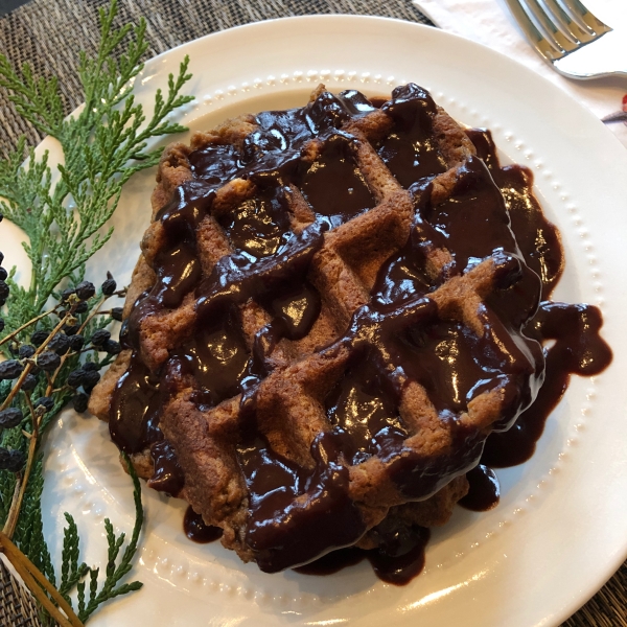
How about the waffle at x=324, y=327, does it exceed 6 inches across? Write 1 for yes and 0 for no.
0
